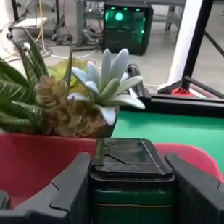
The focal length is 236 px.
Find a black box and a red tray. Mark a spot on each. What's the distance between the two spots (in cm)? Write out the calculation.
Black box: at (131, 181), depth: about 8.0 cm
Red tray: at (1, 162), depth: about 18.6 cm
Difference across the image: about 9.2 cm
Depth difference = 18.6 - 8.0 = 10.6 cm
Total distance = sqrt(difference across the image^2 + depth difference^2) = sqrt(9.2^2 + 10.6^2) = 14.0 cm
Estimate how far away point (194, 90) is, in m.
1.299
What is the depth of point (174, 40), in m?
3.440
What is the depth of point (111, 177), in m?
0.083
